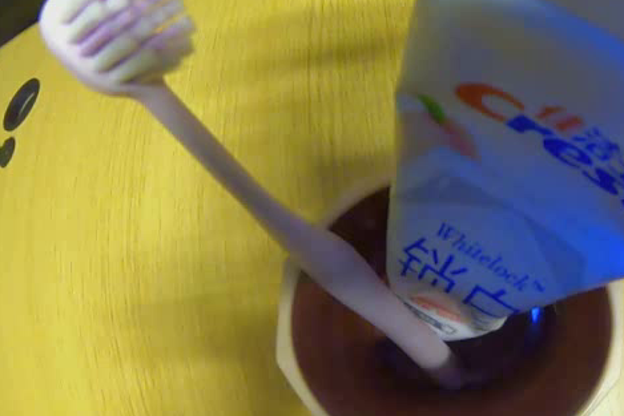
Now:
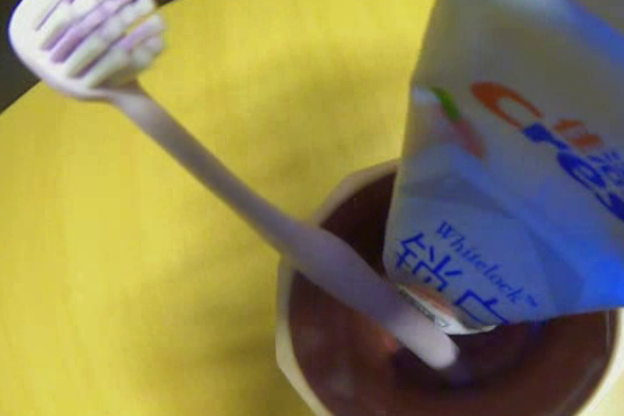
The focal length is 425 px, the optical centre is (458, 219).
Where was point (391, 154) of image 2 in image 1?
hidden
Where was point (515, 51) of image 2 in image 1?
on the gripper
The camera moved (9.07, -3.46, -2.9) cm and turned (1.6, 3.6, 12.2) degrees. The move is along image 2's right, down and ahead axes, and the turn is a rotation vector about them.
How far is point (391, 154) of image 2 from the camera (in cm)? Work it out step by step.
In image 1: hidden, so can't triangulate
Estimated depth: about 23.9 cm
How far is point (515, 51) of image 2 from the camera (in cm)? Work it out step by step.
In image 1: it moves with the camera, so can't triangulate
Estimated depth: about 4.3 cm
